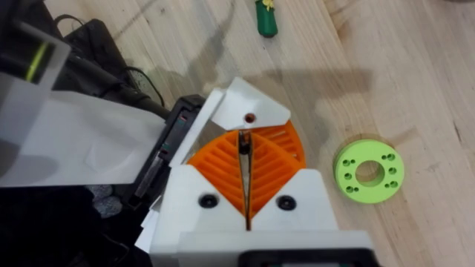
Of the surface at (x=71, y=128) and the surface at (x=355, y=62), the surface at (x=71, y=128) is higher.
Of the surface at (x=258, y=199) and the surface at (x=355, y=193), the surface at (x=258, y=199) is higher.
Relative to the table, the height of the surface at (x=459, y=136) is 0.0 inches.
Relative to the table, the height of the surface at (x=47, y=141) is 9.9 inches.
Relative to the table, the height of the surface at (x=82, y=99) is 9.1 inches.
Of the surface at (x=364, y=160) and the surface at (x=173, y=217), the surface at (x=173, y=217) is higher.
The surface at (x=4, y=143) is 10.6 inches above the table.
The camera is 15.1 inches above the table.
